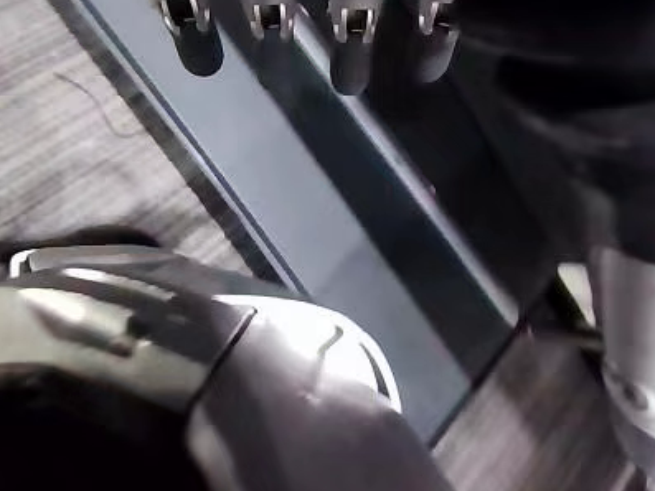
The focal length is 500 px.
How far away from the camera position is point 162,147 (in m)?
0.606

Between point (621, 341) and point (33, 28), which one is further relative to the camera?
point (33, 28)

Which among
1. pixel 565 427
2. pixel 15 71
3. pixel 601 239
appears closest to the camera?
pixel 601 239

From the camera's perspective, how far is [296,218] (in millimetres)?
537

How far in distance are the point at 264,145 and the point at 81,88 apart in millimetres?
235

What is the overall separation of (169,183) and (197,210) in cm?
4.6

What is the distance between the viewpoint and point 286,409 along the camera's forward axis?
0.170 meters

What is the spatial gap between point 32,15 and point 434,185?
509 mm

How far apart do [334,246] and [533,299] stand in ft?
1.017

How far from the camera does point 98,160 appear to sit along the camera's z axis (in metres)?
0.573

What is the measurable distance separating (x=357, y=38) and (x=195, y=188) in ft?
1.680

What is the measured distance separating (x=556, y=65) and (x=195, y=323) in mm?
168

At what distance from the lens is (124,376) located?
18.5 cm

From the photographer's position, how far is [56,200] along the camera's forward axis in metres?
0.554

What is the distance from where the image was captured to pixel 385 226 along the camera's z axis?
58.7 centimetres

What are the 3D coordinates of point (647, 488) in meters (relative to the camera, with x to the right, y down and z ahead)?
(0.597, 0.450, 0.971)

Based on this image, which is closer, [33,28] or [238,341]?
[238,341]

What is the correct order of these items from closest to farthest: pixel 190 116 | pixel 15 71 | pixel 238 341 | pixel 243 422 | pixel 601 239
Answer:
1. pixel 601 239
2. pixel 243 422
3. pixel 238 341
4. pixel 190 116
5. pixel 15 71

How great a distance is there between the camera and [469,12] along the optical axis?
0.069 metres

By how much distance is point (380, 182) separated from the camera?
588 mm

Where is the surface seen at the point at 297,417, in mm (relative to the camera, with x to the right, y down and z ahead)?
(-10, 56, 168)

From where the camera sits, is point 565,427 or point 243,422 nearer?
point 243,422

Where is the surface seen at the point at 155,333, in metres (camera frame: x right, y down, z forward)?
(-0.066, 0.034, 0.198)
